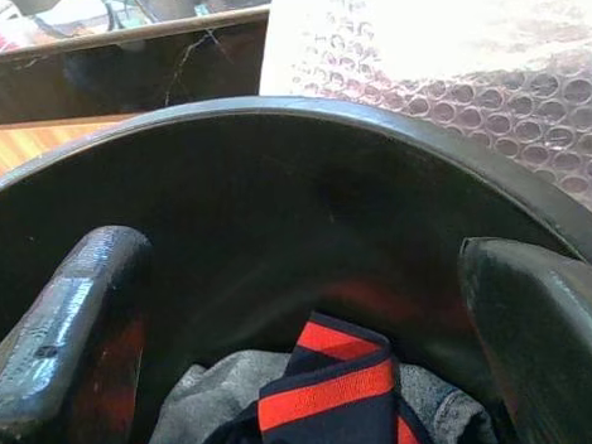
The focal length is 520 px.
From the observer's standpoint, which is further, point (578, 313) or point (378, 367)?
point (378, 367)

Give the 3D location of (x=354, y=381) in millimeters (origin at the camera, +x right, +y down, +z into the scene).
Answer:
(23, 65, 212)

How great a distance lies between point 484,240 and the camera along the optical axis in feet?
0.332

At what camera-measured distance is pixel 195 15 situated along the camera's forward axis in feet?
1.306

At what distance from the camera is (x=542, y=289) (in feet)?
0.253

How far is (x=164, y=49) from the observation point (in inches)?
16.50

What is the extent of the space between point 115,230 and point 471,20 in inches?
4.98

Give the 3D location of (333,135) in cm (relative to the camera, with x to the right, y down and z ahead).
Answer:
(1.2, -2.7, 16.1)

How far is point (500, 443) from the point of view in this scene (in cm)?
19.5

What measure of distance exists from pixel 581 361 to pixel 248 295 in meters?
0.198

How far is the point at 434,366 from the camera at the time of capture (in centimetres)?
21.3

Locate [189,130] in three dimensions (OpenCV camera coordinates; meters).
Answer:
(-0.040, -0.034, 0.189)

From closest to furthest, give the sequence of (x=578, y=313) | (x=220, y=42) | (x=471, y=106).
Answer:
(x=578, y=313), (x=471, y=106), (x=220, y=42)

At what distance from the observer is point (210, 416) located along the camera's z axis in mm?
259

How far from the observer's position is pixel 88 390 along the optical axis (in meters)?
0.063

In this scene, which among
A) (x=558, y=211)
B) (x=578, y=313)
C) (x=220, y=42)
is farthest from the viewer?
(x=220, y=42)

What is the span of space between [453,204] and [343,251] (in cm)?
7.9

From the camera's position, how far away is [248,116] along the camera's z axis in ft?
0.570

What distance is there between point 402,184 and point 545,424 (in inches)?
3.42

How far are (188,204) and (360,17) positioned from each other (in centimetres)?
10.1

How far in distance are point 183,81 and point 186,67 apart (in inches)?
0.65

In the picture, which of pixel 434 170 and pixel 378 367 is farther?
pixel 378 367

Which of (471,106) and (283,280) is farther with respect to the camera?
(283,280)
